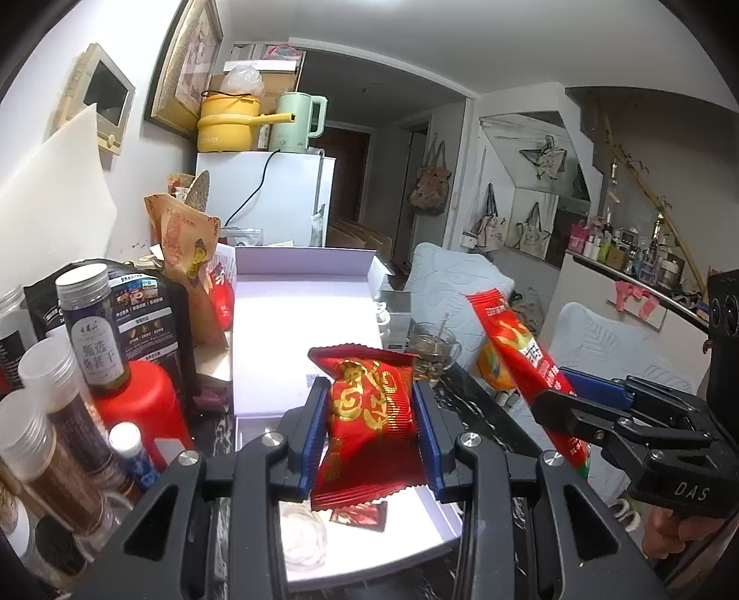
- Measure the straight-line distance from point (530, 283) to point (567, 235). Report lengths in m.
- 0.71 metres
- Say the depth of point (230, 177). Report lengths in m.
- 0.81 metres
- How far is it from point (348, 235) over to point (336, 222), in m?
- 0.46 metres
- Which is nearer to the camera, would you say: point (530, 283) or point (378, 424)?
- Point (378, 424)
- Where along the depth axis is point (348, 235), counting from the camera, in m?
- 1.26 metres
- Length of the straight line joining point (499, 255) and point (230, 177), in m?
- 2.13 metres
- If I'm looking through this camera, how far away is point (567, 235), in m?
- 2.10 metres
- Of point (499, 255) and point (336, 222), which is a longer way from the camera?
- Point (499, 255)
